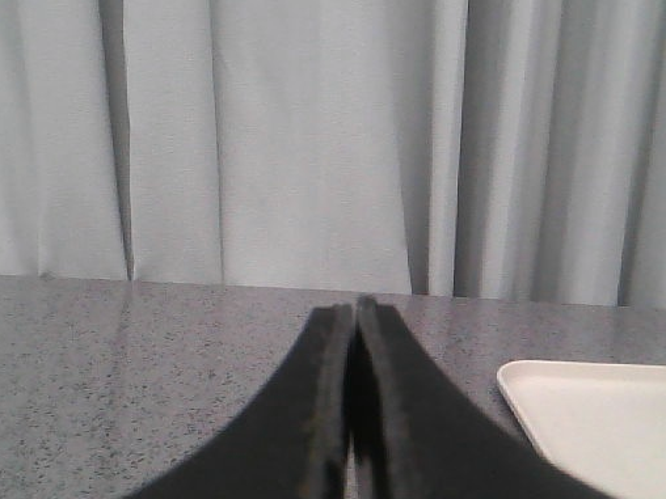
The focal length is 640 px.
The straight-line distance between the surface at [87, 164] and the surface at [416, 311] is 33.8 cm.
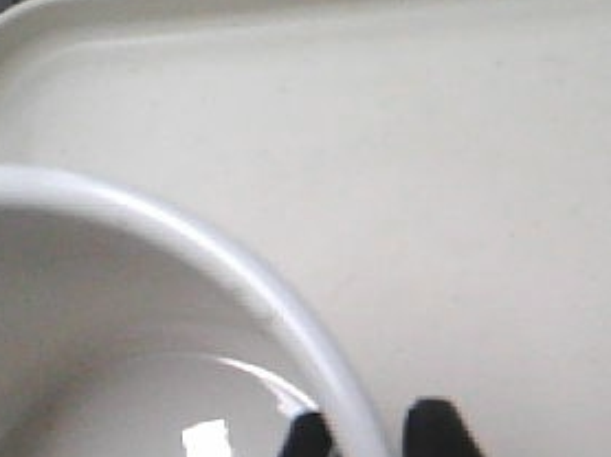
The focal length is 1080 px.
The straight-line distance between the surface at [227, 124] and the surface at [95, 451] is 11.9 cm.
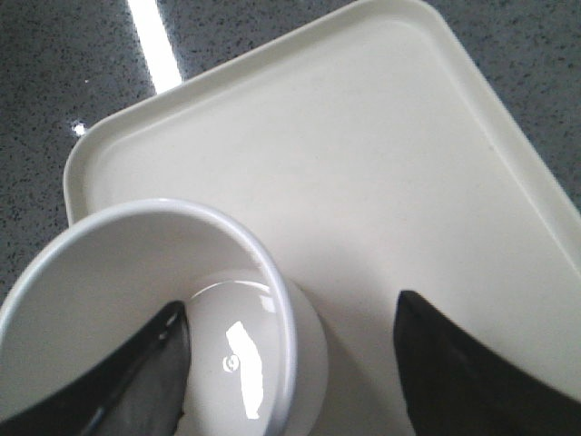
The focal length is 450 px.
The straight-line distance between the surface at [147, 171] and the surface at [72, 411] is 19.9 cm.
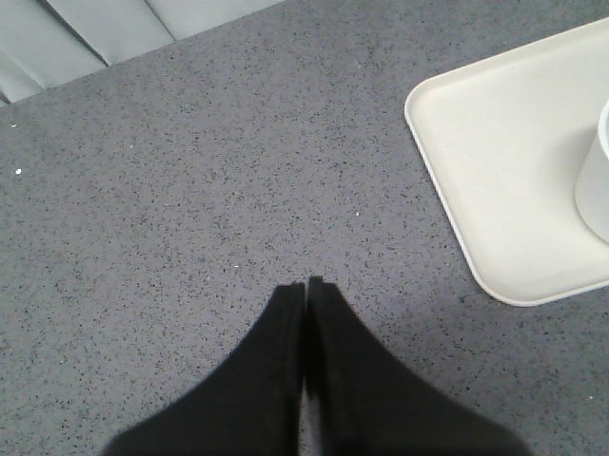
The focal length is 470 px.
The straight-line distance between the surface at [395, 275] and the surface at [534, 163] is 14.4 cm.
